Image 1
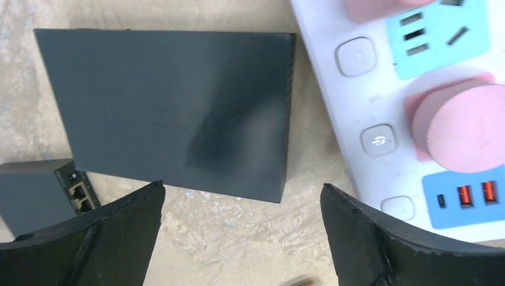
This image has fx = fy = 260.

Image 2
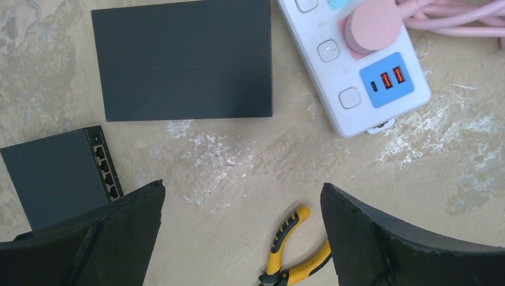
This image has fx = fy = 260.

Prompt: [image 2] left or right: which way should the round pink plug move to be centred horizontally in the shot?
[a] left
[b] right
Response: [a] left

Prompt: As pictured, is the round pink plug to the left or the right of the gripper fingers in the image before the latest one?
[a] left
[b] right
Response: [b] right

